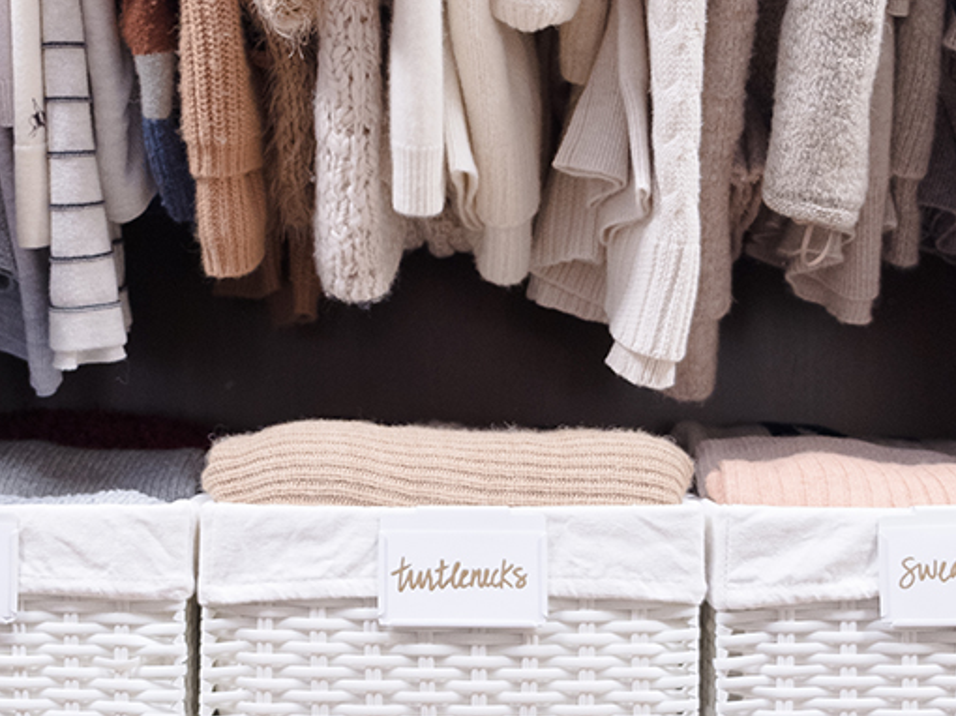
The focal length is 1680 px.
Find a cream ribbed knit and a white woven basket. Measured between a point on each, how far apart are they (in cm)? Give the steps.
Cream ribbed knit: at (673, 10), depth: about 115.4 cm
White woven basket: at (448, 679), depth: about 115.9 cm
Offset in the image plane: about 48.7 cm
Depth offset = 115.9 - 115.4 = 0.5 cm
Total distance = sqrt(offset in the image plane^2 + depth offset^2) = sqrt(48.7^2 + 0.5^2) = 48.7 cm
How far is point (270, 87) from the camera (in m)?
1.254
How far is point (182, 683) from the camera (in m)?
1.172
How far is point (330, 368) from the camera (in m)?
1.574
